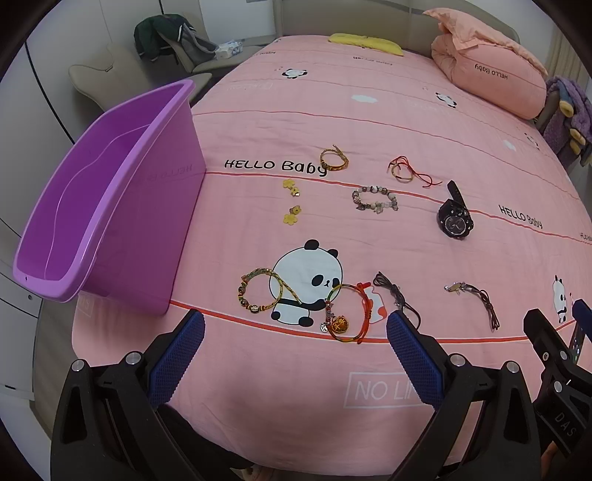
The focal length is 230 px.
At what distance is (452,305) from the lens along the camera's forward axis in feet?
0.857

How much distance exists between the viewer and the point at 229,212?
0.353 m

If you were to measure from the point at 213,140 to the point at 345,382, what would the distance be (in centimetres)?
52.6

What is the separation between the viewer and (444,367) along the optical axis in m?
0.062

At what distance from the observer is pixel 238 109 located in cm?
52.4

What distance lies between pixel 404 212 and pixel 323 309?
0.207 m

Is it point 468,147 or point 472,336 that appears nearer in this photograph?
point 472,336

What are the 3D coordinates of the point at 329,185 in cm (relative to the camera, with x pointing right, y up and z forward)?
(5.6, 10.5, 37.3)

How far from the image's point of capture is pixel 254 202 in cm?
36.0

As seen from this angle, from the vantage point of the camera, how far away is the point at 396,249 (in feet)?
1.017

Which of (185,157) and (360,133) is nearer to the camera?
(185,157)

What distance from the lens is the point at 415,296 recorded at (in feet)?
0.897

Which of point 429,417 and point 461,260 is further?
point 461,260

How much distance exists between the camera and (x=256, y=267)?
1.002 feet

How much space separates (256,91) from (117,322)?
0.707 metres

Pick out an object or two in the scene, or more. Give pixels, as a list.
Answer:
- glossy purple plastic tub [99,207]
- knobbly beaded bracelet [374,199]

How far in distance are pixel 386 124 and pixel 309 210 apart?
0.347 meters

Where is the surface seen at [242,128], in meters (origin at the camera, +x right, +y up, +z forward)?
(-0.128, 0.280, 0.471)
